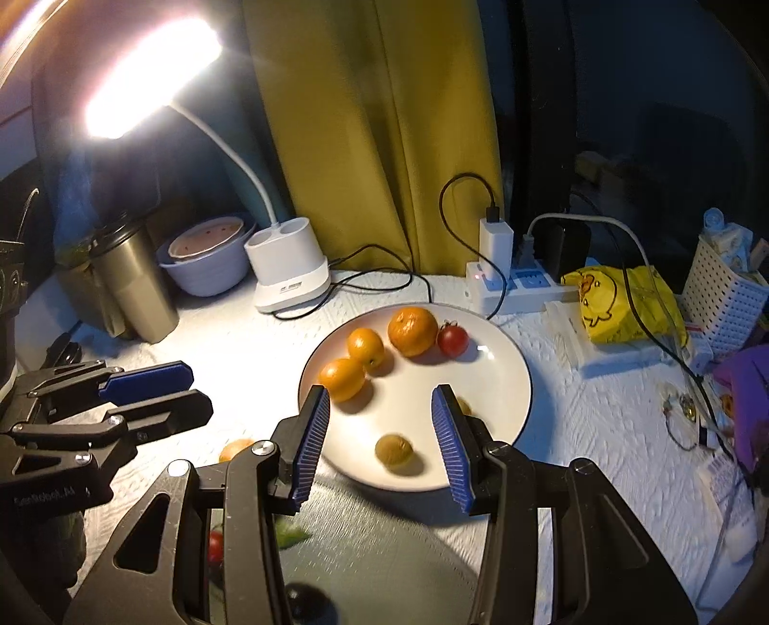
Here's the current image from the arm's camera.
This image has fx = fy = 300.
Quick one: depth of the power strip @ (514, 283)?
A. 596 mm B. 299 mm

B.

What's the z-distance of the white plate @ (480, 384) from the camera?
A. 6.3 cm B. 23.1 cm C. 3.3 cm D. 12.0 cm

B.

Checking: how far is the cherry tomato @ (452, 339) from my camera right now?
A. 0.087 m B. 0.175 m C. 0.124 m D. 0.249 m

D.

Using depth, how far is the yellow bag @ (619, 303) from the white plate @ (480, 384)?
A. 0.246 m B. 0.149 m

B.

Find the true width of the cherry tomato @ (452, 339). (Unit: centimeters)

3.0 cm.

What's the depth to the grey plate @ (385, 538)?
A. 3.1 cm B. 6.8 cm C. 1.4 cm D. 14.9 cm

D.

